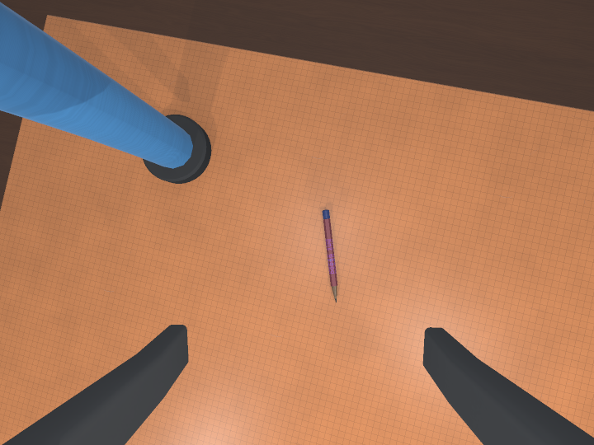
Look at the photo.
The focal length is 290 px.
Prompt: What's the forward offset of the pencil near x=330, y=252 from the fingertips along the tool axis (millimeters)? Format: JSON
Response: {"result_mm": 255}

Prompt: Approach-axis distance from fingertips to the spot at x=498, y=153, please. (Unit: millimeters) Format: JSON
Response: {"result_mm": 269}

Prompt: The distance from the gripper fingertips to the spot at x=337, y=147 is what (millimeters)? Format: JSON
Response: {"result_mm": 309}

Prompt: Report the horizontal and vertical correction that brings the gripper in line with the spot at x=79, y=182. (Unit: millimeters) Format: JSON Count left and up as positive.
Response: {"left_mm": 320, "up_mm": 69}

